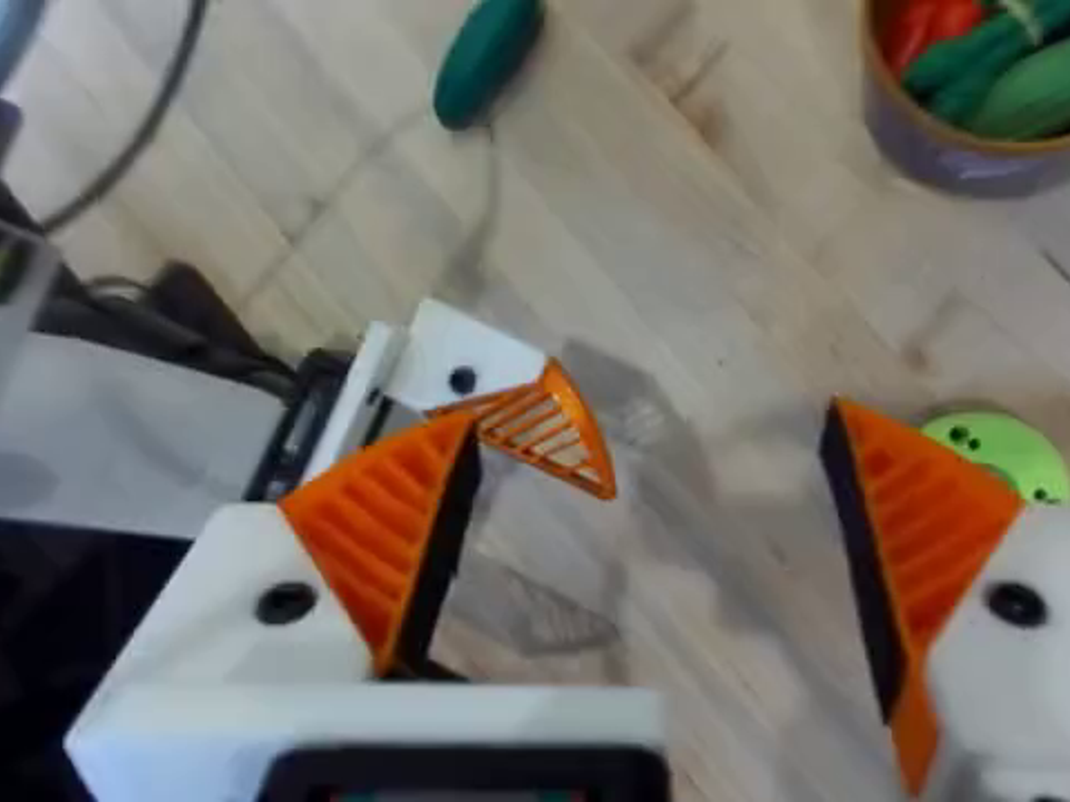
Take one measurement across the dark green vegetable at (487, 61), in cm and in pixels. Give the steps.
Real span ≈ 3.9 cm
Edge pixels: (453, 40), (514, 77)
Span in the image = √((514 - 453)² + (77 - 40)²) = 71 px
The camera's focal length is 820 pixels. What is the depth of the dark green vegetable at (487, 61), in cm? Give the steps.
Depth = focal length · real span / span in the image = 820 · 3.9 / 71 = 45.0 cm
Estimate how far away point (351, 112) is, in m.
0.503
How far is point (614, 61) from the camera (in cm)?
47.1
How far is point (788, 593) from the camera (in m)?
0.456
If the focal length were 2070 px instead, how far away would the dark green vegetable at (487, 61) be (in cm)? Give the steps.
Depth = focal length · real span / span in the image = 2070 · 3.9 / 71 = 113.7 cm
